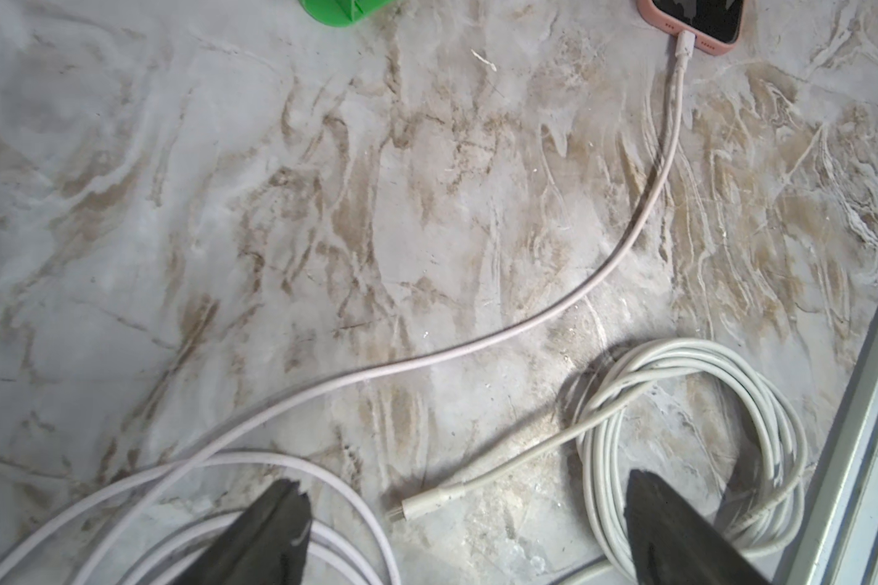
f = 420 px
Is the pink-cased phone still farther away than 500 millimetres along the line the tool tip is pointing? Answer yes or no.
no
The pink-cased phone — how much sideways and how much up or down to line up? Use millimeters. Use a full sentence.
Aiming the tool tip at the pink-cased phone without moving forward requires 115 millimetres right and 101 millimetres up.
